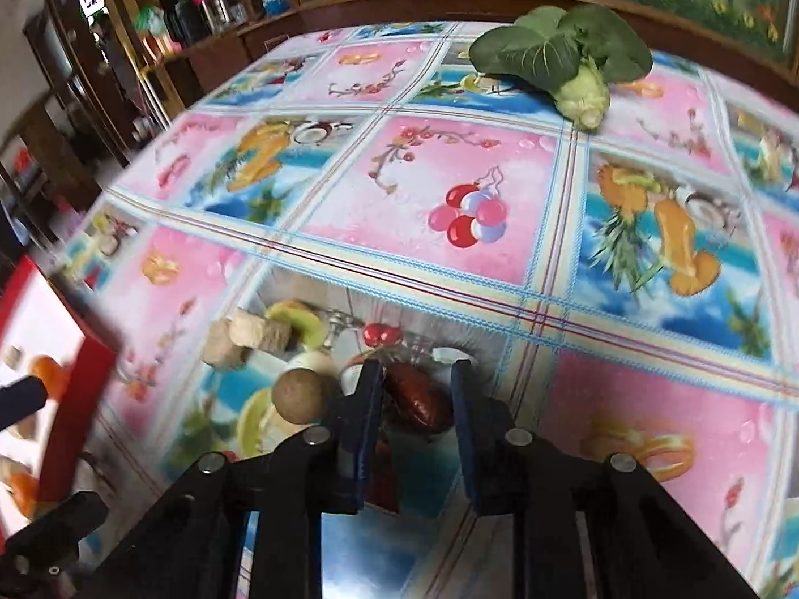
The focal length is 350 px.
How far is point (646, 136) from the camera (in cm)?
20.3
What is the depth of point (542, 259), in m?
0.15
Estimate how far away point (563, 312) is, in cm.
13.8
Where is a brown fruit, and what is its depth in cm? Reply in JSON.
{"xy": [419, 402], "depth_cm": 11.5}
